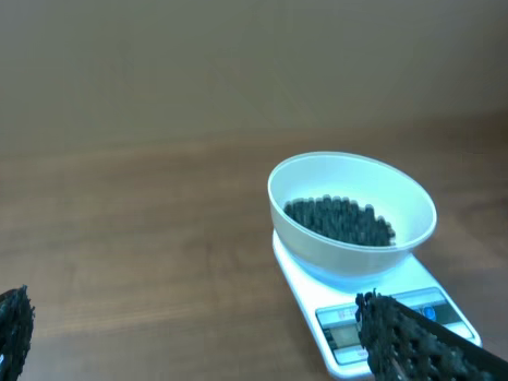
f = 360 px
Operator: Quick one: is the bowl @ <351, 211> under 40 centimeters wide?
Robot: yes
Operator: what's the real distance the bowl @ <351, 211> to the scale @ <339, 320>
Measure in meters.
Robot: 0.138 meters
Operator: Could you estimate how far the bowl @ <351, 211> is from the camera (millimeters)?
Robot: 425 millimeters
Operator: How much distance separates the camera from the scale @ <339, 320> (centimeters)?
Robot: 34.1 centimeters
